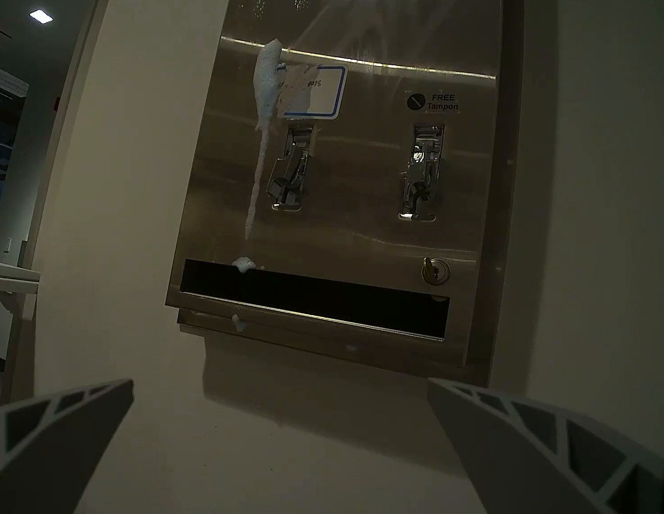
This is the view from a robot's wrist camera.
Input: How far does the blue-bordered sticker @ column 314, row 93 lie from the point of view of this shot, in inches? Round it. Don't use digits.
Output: Seventeen inches
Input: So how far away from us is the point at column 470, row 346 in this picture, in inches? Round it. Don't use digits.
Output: Fourteen inches
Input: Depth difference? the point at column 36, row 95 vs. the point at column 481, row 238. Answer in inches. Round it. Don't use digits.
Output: One hundred twenty-seven inches
